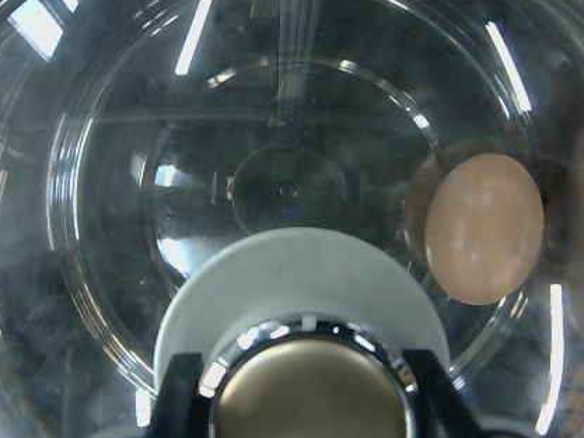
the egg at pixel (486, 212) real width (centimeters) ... 4.2
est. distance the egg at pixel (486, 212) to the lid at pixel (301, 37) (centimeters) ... 9.6
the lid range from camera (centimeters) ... 24.9
